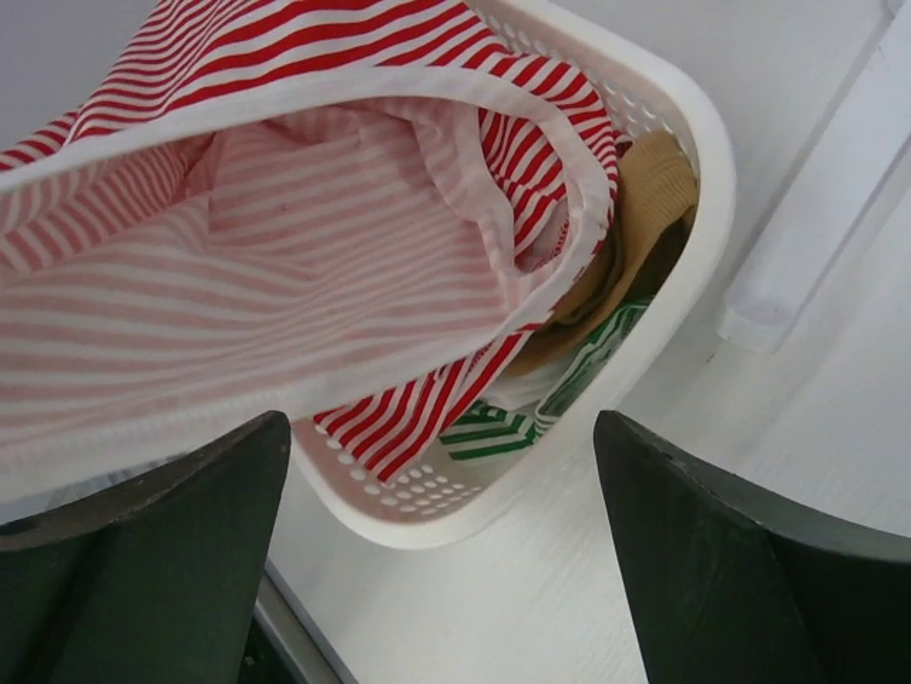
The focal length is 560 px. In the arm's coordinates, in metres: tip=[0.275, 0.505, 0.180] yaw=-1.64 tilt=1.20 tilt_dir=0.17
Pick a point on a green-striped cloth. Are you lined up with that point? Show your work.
Green-striped cloth: at (488, 431)
Where the gripper would land if lowered straight down: (546, 444)
Offset right in the picture ≈ -0.060 m
Offset up in the picture ≈ 0.016 m
Picture right, in the arm's axes = (cos(yaw), sin(yaw)) = (cos(-1.64), sin(-1.64)) = (-0.069, -0.998)
Picture up, in the arm's axes = (-sin(yaw), cos(yaw)) = (0.998, -0.069)
Move = offset right * picture right + offset up * picture up = -0.060 * (-0.069, -0.998) + 0.016 * (0.998, -0.069) = (0.020, 0.059) m
Goal = tip + move = (0.275, 0.505) + (0.020, 0.059) = (0.295, 0.564) m
Distance to move = sqrt(0.020^2 + 0.059^2) = 0.062 m
Lined up (within 0.02 m)? 0.062 >= 0.02, so no
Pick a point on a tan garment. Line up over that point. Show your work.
Tan garment: at (659, 188)
Where the gripper would land if lowered straight down: (546, 444)
Offset right in the picture ≈ 0.049 m
Offset up in the picture ≈ 0.097 m
Picture right, in the arm's axes = (cos(yaw), sin(yaw)) = (cos(-1.64), sin(-1.64)) = (-0.069, -0.998)
Picture up, in the arm's axes = (-sin(yaw), cos(yaw)) = (0.998, -0.069)
Move = offset right * picture right + offset up * picture up = 0.049 * (-0.069, -0.998) + 0.097 * (0.998, -0.069) = (0.093, -0.056) m
Goal = tip + move = (0.275, 0.505) + (0.093, -0.056) = (0.368, 0.449) m
Distance to move = sqrt(0.093^2 + (-0.056)^2) = 0.109 m
Lined up before moving (within 0.02 m)? 0.109 >= 0.02, so no
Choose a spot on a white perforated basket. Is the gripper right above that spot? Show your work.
White perforated basket: at (403, 512)
Where the gripper would land if lowered straight down: (546, 444)
Offset right in the picture ≈ -0.076 m
Offset up in the picture ≈ -0.026 m
Picture right, in the arm's axes = (cos(yaw), sin(yaw)) = (cos(-1.64), sin(-1.64)) = (-0.069, -0.998)
Picture up, in the arm's axes = (-sin(yaw), cos(yaw)) = (0.998, -0.069)
Move = offset right * picture right + offset up * picture up = -0.076 * (-0.069, -0.998) + (-0.026) * (0.998, -0.069) = (-0.021, 0.078) m
Goal = tip + move = (0.275, 0.505) + (-0.021, 0.078) = (0.254, 0.583) m
Distance to move = sqrt((-0.021)^2 + 0.078^2) = 0.081 m
Lined up (within 0.02 m)? 0.081 >= 0.02, so no
